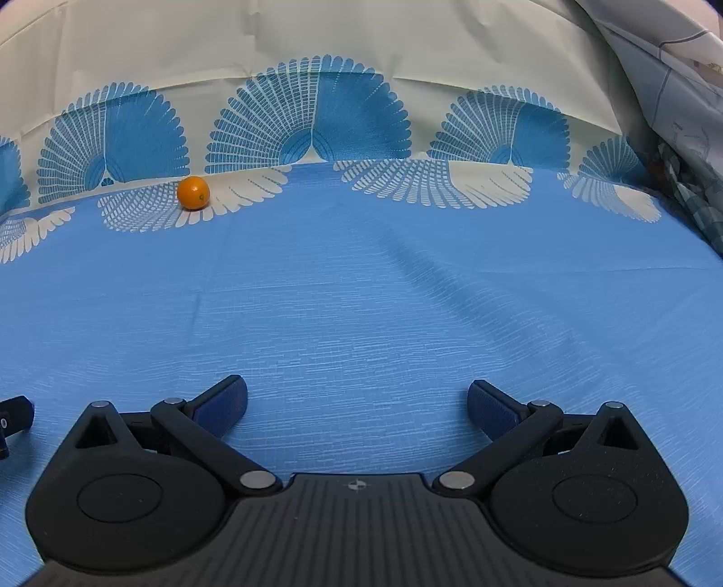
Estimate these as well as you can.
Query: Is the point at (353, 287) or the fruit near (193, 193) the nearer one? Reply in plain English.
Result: The point at (353, 287).
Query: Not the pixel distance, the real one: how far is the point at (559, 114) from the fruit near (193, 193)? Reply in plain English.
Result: It comes to 21.0 inches.
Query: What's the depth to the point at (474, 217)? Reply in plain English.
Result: That's 11.7 inches.
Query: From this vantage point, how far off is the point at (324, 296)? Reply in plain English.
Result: I'd estimate 8.0 inches.
